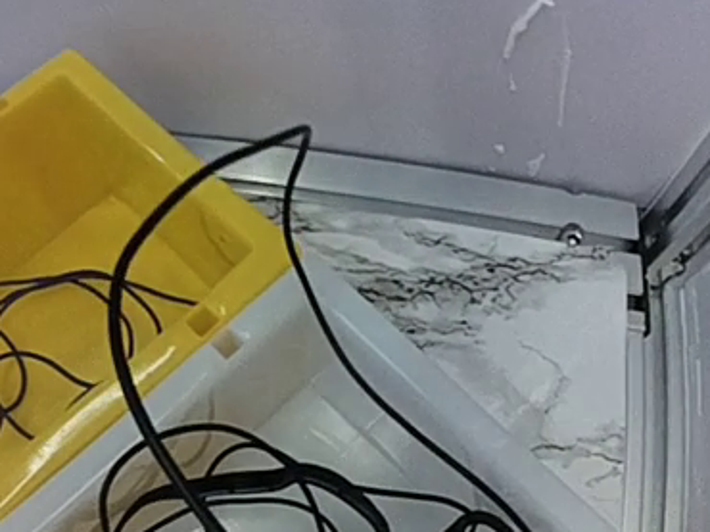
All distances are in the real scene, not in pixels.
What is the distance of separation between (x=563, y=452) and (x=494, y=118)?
140mm

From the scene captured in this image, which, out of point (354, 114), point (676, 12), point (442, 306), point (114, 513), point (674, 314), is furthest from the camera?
point (674, 314)

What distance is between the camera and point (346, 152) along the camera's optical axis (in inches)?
12.29

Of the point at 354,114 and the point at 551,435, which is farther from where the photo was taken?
the point at 354,114

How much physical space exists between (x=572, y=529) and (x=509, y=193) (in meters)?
0.19

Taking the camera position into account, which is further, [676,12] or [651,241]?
[651,241]

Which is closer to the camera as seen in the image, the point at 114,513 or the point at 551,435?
the point at 114,513

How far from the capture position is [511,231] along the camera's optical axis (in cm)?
30.2

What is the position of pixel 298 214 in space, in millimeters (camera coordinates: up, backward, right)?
(22, -282, -24)

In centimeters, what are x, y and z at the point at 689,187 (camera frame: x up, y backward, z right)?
(3.6, -28.4, 15.8)

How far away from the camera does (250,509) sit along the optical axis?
0.712 feet

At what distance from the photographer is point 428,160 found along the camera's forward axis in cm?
31.0

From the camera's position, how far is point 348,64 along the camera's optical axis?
0.26m

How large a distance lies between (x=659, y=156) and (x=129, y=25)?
239 millimetres

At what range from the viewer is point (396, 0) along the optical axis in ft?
0.74

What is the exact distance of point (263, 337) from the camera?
172mm

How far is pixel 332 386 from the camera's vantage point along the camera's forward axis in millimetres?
239

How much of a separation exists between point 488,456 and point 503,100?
0.16 metres

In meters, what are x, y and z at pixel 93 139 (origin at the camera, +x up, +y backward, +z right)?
(0.047, -0.225, -0.094)

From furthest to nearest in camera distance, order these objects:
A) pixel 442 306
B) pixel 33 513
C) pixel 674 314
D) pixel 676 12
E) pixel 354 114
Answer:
1. pixel 674 314
2. pixel 354 114
3. pixel 442 306
4. pixel 676 12
5. pixel 33 513

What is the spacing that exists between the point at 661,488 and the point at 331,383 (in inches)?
6.90

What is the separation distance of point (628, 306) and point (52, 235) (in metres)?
0.26

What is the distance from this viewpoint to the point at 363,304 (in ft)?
0.58
